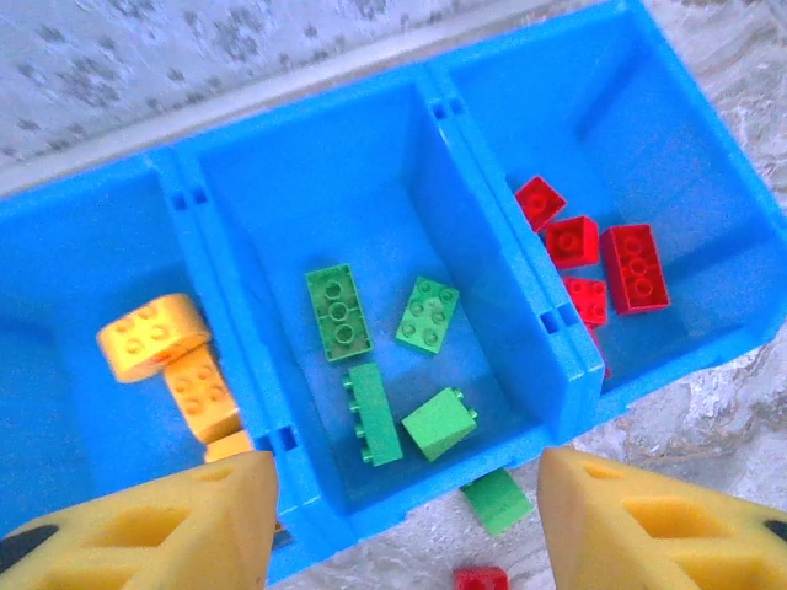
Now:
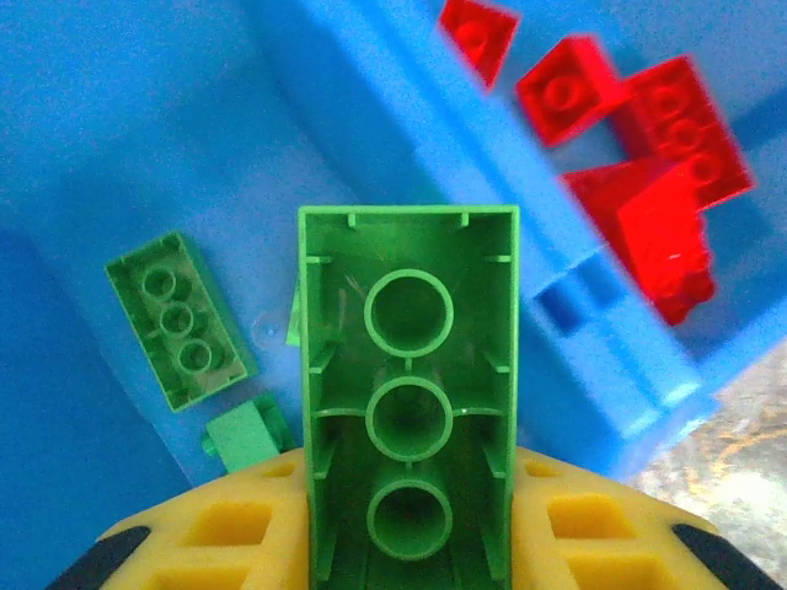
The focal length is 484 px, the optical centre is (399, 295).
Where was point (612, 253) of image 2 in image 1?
[587, 322]
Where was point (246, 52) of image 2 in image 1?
[399, 174]
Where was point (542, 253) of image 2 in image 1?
[545, 299]
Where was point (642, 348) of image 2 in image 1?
[581, 345]
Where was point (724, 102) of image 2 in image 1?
[666, 253]
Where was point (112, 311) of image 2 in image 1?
[294, 302]
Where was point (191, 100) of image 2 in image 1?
[362, 194]
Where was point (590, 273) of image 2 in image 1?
[563, 310]
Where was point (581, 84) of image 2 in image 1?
[583, 228]
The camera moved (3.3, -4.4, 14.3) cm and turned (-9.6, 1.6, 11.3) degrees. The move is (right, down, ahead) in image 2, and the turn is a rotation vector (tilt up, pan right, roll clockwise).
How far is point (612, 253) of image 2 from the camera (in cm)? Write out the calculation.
In image 1: (587, 322)
Lens distortion: small
Without the rotation = (587, 322) rotated by (9.6, -1.6, -11.3) degrees = (567, 205)
Shift in y = 205 - 253 = -48 px
Pixels from centre = 205 - 295 = -90 px
Depth = (focal length · move down - pixels from centre · move ahead) / shift = (484 · (-4.4) - (-90) · 14.3) / (-48) = (-2129.6 - (-1287)) / (-48) = -842.6 / (-48) = 17.6 cm
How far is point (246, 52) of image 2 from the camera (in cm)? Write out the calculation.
In image 1: (399, 174)
Lens distortion: small
Without the rotation = (399, 174) rotated by (9.6, -1.6, -11.3) degrees = (352, 87)
Shift in x = 352 - 246 = 106 px
Pixels from centre = 352 - 399 = -47 px
Depth = (focal length · move right - pixels from centre · move ahead) / shift = (484 · 3.3 - (-47) · 14.3) / 106 = (1597.2 - (-672.1)) / 106 = 2269.3 / 106 = 21.4 cm
